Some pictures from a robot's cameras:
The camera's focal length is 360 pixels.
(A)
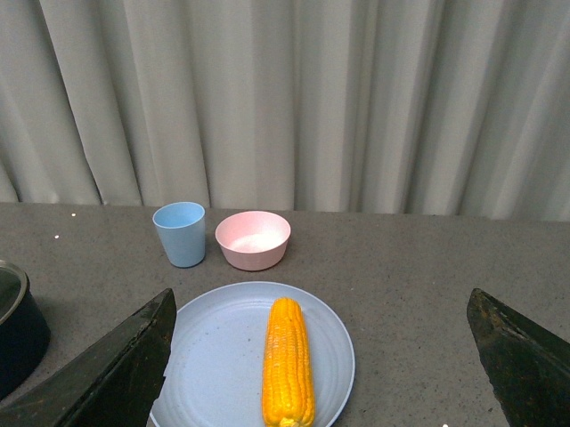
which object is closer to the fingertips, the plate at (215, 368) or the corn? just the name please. The corn
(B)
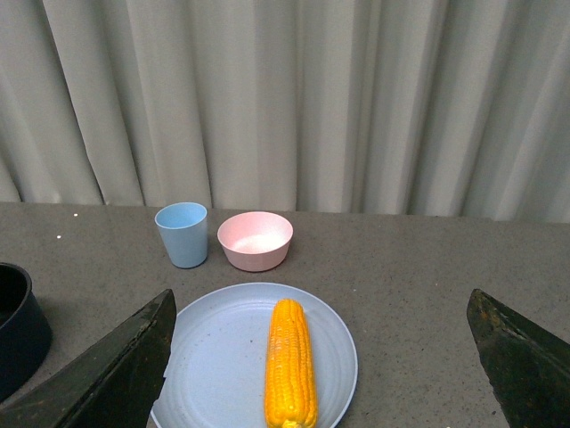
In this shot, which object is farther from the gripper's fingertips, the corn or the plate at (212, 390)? The plate
